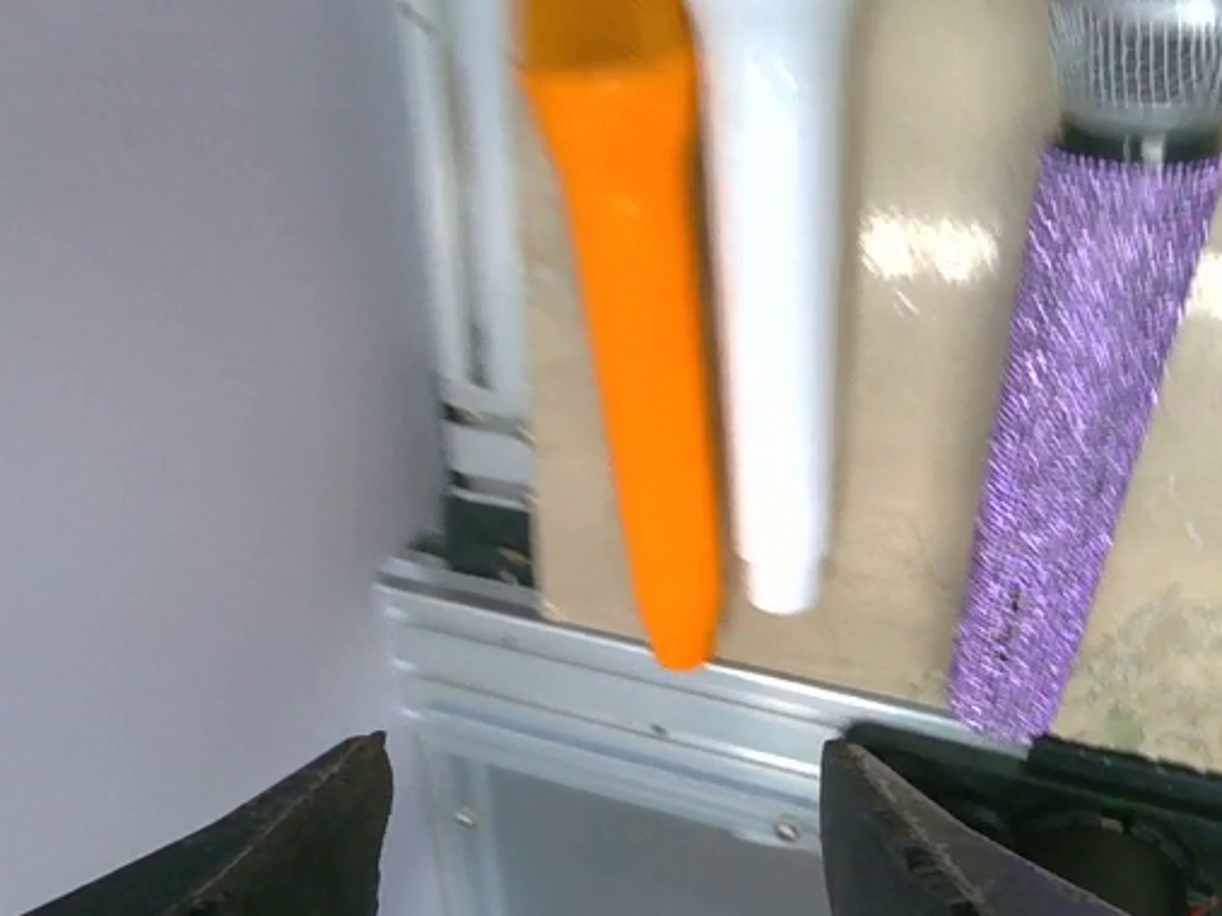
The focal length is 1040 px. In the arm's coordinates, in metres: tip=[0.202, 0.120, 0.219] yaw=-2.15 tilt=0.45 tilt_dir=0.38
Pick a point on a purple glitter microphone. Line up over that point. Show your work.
Purple glitter microphone: pixel (1165, 54)
Going straight down, the gripper lands at: (878, 311)
Offset right in the image ≈ 0.058 m
Offset up in the image ≈ 0.077 m
Image right, in the arm's axes = (cos(yaw), sin(yaw)) = (cos(-2.15), sin(-2.15)) = (-0.547, -0.837)
Image up, in the arm's axes = (-sin(yaw), cos(yaw)) = (0.837, -0.547)
Move = offset right * image right + offset up * image up = 0.058 * (-0.547, -0.837) + 0.077 * (0.837, -0.547) = (0.033, -0.091) m
Goal = tip + move = (0.202, 0.120) + (0.033, -0.091) = (0.235, 0.029) m
Distance to move = sqrt(0.033^2 + (-0.091)^2) = 0.097 m
Lined up before moving (within 0.02 m)? 0.097 >= 0.02, so no
